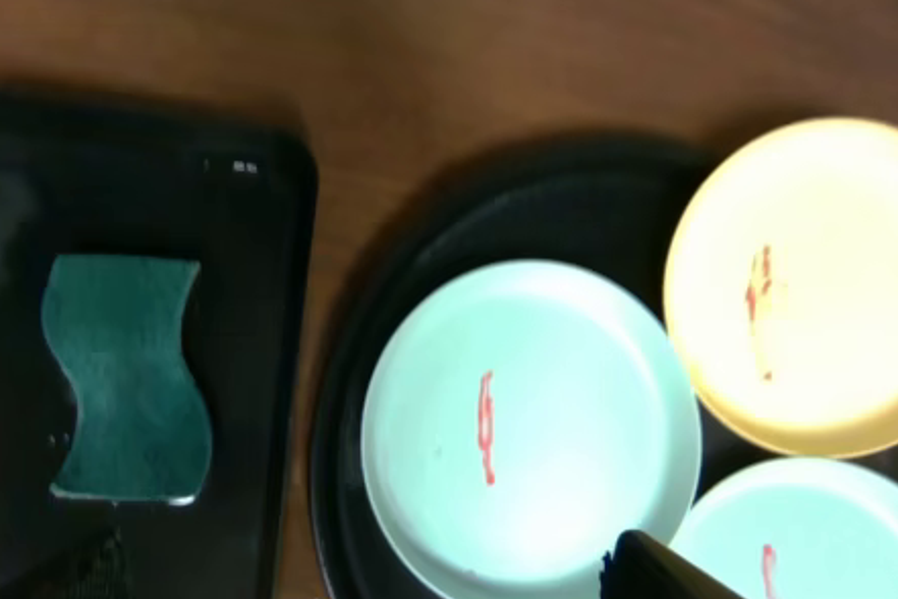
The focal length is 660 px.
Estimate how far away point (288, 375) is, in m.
0.345
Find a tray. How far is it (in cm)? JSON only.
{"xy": [41, 176], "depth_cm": 34.3}
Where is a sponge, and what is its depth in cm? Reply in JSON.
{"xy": [113, 296], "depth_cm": 31.2}
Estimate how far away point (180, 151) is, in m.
0.351
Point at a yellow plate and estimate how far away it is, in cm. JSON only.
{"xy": [833, 284], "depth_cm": 37.9}
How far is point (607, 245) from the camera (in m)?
0.383
